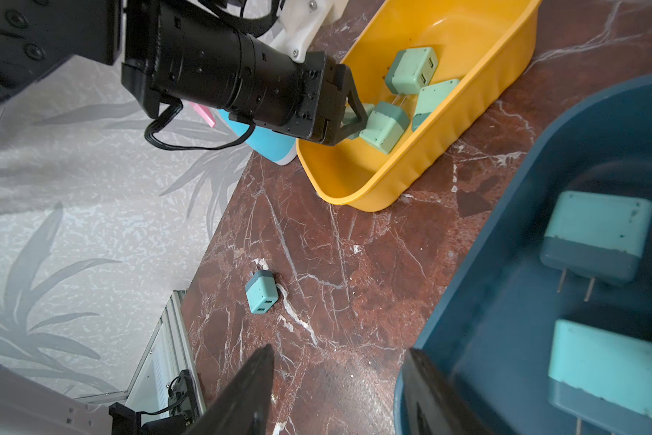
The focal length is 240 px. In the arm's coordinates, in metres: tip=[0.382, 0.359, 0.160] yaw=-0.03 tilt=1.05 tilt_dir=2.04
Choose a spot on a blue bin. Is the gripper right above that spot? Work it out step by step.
Blue bin: pixel (616, 147)
Spot straight below the gripper: (437, 347)
Offset right in the picture ≈ 0.123 m
Offset up in the picture ≈ 0.112 m
Picture right, in the arm's axes = (cos(yaw), sin(yaw)) = (cos(-0.03), sin(-0.03)) = (1.000, -0.030)
Picture up, in the arm's axes = (-sin(yaw), cos(yaw)) = (0.030, 1.000)
Move = offset right × picture right + offset up × picture up = 0.123 × (1.000, -0.030) + 0.112 × (0.030, 1.000) = (0.126, 0.108) m
New position = tip + move = (0.382, 0.359) + (0.126, 0.108) = (0.508, 0.467) m
Distance to move = √(0.126² + 0.108²) = 0.166 m
Lined up (within 0.02 m)? 0.166 ≥ 0.02, so no
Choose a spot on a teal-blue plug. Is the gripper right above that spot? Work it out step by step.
Teal-blue plug: pixel (261, 287)
Spot straight below the gripper: (437, 347)
Offset right in the picture ≈ -0.239 m
Offset up in the picture ≈ 0.061 m
Picture right, in the arm's axes = (cos(yaw), sin(yaw)) = (cos(-0.03), sin(-0.03)) = (1.000, -0.030)
Picture up, in the arm's axes = (-sin(yaw), cos(yaw)) = (0.030, 1.000)
Move = offset right × picture right + offset up × picture up = -0.239 × (1.000, -0.030) + 0.061 × (0.030, 1.000) = (-0.237, 0.068) m
New position = tip + move = (0.382, 0.359) + (-0.237, 0.068) = (0.145, 0.427) m
Distance to move = √((-0.237)² + 0.068²) = 0.247 m
Lined up (within 0.02 m)? 0.247 ≥ 0.02, so no
